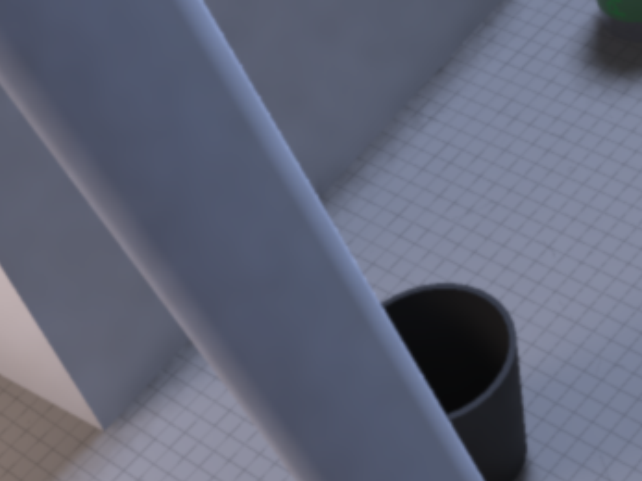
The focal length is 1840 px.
I'm checking: the spot at pixel [39, 389] further than 2m from the camera? (yes/no) -> no
Which has the larger depth value, the spot at pixel [581, 191] or the spot at pixel [191, 243]? -> the spot at pixel [581, 191]
I'd like the distance from the camera to the spot at pixel [152, 28]. -> 0.354m
How much distance lies between the spot at pixel [581, 191] and the spot at pixel [450, 317], point to point? -> 0.149m
which is deeper the spot at pixel [189, 63] or the spot at pixel [450, 317] -> the spot at pixel [450, 317]
